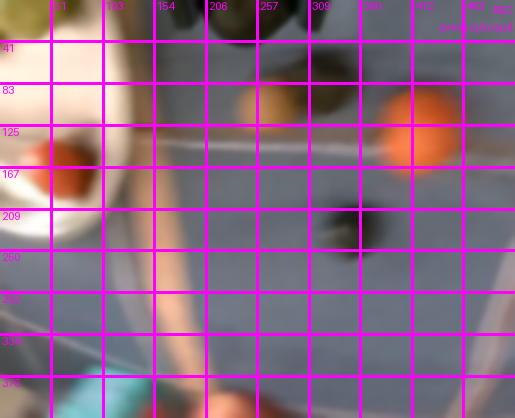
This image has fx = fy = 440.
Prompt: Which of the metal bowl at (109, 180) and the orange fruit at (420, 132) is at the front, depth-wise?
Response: orange fruit

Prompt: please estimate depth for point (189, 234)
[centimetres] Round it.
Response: 25

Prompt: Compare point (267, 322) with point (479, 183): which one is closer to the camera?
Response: point (479, 183)

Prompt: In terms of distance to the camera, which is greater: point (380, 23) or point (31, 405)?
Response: point (31, 405)

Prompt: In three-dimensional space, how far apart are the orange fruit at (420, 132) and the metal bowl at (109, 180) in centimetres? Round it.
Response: 15

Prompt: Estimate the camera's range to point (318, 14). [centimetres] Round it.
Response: 10

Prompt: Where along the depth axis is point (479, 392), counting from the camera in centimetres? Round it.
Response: 26

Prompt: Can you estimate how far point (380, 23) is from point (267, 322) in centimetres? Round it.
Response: 19

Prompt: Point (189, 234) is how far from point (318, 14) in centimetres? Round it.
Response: 17

